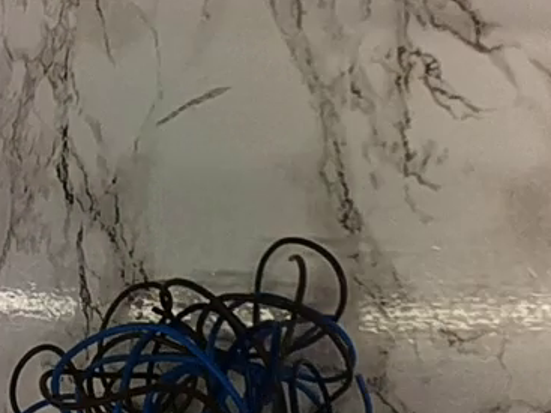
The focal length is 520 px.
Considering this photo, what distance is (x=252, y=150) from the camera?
0.577 ft

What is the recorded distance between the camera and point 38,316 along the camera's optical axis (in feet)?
0.57

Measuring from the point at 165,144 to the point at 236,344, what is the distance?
0.246 ft

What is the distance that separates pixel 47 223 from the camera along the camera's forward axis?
0.18m

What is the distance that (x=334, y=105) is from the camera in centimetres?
17.5

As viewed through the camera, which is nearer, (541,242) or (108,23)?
(541,242)

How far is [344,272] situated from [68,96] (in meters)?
0.12

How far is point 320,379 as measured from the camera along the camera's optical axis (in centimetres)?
15.9

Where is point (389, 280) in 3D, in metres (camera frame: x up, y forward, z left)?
(-0.024, 0.166, -0.037)

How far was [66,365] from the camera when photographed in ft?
0.50

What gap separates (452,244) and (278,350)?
67 mm

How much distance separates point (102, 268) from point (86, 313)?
18 mm

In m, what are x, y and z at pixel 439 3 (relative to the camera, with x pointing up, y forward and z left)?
(0.075, 0.177, -0.062)

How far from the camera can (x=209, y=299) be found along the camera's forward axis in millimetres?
170

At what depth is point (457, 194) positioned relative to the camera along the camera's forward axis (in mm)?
167

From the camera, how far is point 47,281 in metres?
0.18

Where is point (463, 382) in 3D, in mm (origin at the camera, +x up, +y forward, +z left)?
(-58, 159, -63)

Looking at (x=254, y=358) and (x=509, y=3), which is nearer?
(x=254, y=358)

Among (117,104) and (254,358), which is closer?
(254,358)

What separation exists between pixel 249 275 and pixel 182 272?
0.076 ft

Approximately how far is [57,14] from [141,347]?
0.459 ft
